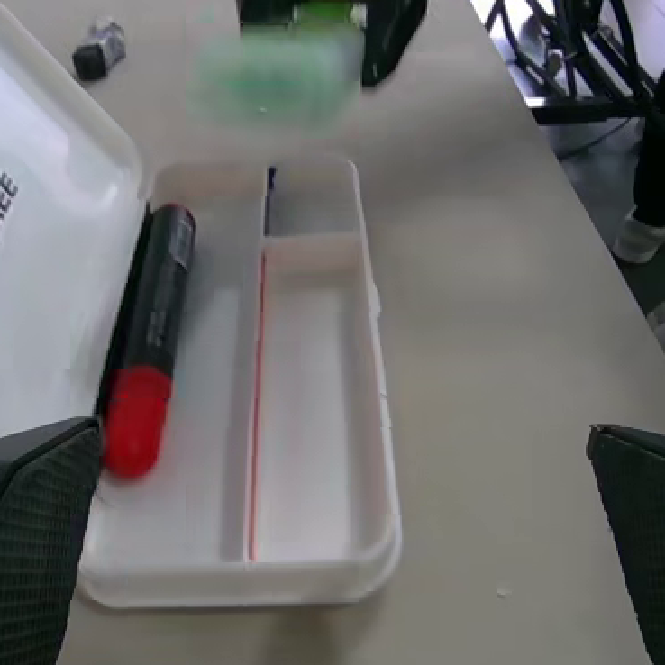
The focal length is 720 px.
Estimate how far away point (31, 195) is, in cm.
22.1
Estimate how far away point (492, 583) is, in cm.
16.2
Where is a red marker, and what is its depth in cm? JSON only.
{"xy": [148, 343], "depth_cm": 21.1}
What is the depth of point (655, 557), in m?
0.09
